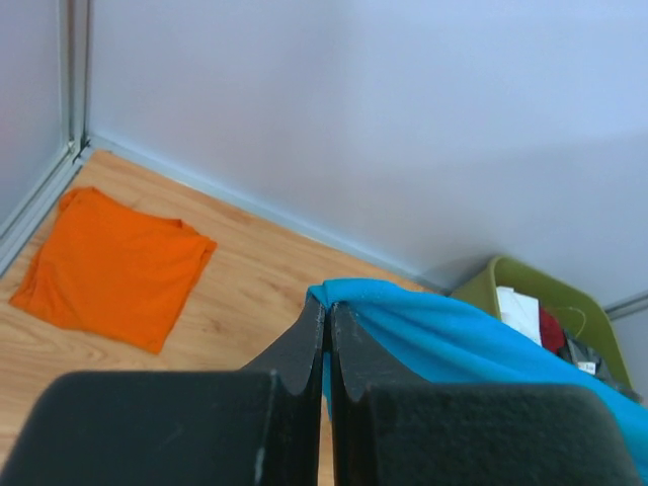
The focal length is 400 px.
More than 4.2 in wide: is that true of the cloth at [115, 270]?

Yes.

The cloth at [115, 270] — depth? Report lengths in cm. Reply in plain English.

The cloth at [115, 270] sits 56.9 cm from the camera.

